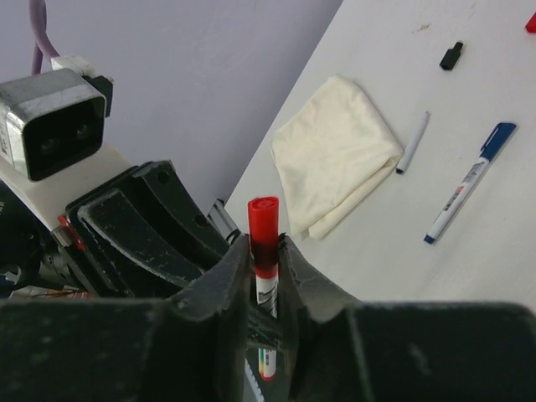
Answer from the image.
<question>If the camera were rotated 180 degrees about its viewing axis, would the blue-capped pen at (499,136) appear to the left of the gripper?</question>
<answer>yes</answer>
<question>If the arm jogs its gripper a bit to the right in the camera image, does that move it away from or toward the white pen at (403,165)?</question>
<answer>toward</answer>
<question>Suppose the image is rotated so its right edge becomes the top edge. Would the blue-capped pen at (499,136) be below or above the white pen at (403,165)?</question>
<answer>above</answer>
